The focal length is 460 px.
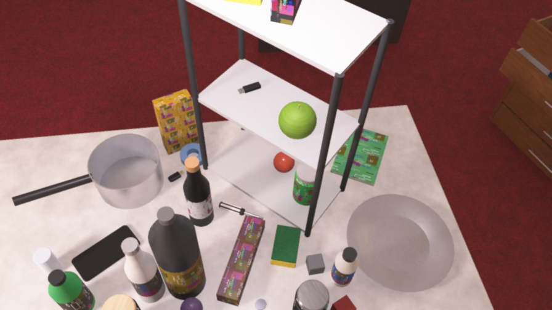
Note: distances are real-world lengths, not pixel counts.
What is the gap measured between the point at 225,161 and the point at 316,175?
389 mm

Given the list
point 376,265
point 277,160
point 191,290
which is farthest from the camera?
point 277,160

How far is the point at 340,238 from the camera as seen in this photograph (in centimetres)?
112.9

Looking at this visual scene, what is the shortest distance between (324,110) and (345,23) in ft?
0.872

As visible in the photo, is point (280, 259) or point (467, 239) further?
point (467, 239)

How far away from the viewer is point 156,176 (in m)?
1.133

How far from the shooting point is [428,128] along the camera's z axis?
232.8 cm

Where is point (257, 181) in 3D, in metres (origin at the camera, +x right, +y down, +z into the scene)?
(-0.047, 0.070, 1.206)

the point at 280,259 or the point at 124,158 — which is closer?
the point at 280,259

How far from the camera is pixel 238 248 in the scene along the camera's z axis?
1061mm

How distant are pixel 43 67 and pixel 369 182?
2.024 m

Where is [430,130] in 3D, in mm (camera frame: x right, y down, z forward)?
(777, -125, 2322)

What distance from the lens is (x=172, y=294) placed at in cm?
102.0

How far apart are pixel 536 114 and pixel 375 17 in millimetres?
1656

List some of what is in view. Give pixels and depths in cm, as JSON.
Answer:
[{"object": "ball", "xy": [283, 162], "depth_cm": 118.4}, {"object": "phone", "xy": [102, 254], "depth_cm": 107.3}, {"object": "box", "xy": [241, 261], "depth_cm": 104.4}, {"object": "screwdriver", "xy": [236, 210], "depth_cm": 114.4}]

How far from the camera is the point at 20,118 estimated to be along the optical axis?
7.435 ft

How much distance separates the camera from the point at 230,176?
47.77 inches

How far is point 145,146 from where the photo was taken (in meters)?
1.201
